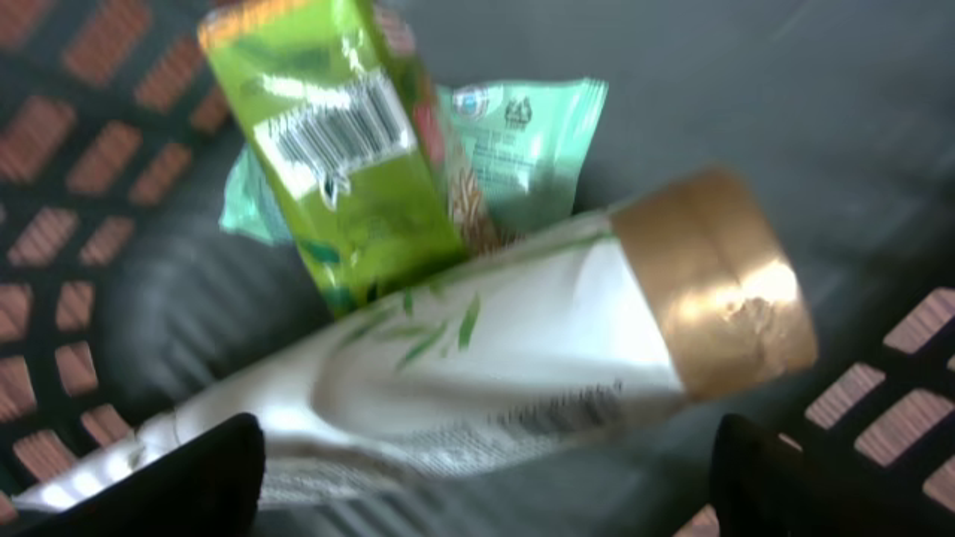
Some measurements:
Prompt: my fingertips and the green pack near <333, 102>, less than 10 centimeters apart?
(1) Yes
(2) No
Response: 1

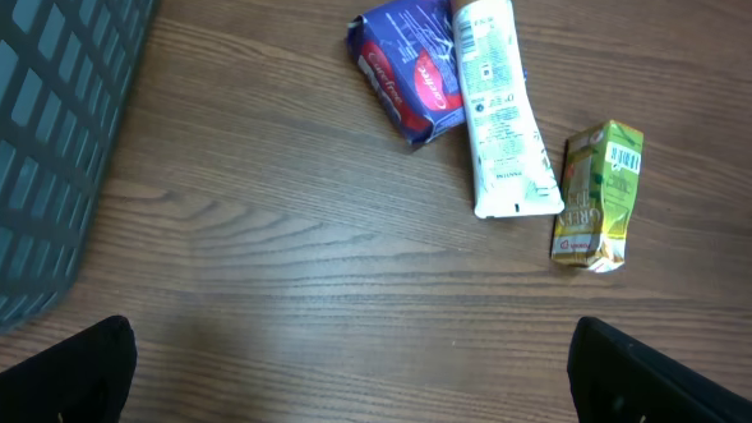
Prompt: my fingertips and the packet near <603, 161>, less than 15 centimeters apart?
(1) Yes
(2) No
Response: 2

